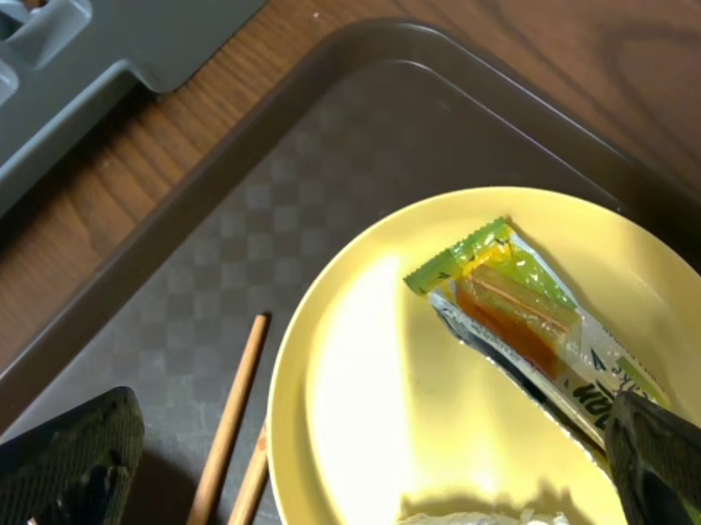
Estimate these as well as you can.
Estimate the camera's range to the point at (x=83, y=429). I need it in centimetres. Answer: 8.0
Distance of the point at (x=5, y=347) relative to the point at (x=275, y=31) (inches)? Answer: 8.1
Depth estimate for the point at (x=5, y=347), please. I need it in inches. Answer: 8.8
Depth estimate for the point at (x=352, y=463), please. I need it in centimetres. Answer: 18.9
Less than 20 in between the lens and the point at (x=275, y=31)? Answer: yes
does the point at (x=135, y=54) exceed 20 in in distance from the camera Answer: no
